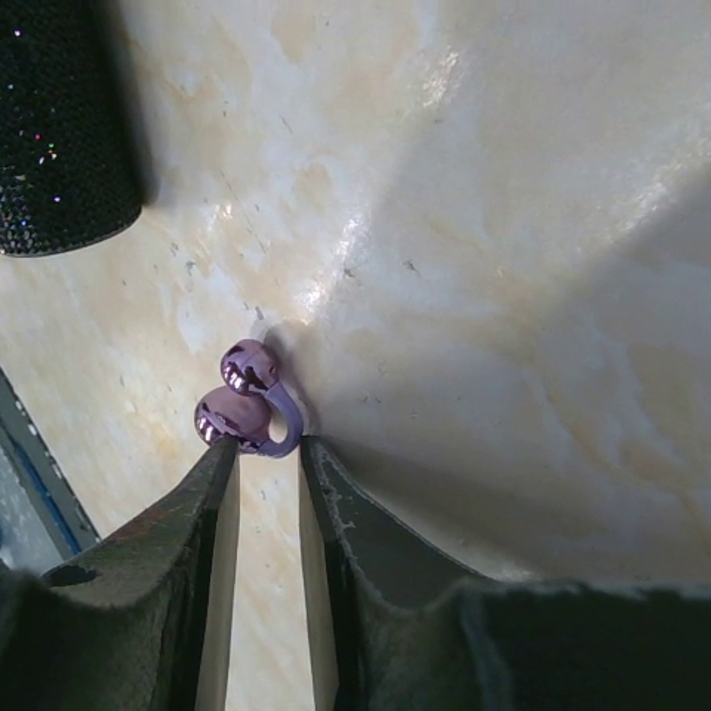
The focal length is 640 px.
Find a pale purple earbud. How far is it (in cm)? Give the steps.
Pixel: (233, 411)
Edges: (223, 387), (303, 429)
Apparent span = sqrt((303 - 223)^2 + (429 - 387)^2) = 90 px
Real span: about 2.1 cm
Distance from the camera = focal length * real span / apparent span = 640 * 2.1 / 90 = 14.9 cm
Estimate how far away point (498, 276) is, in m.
0.09
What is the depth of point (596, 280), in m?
0.08
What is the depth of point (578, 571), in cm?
10.3
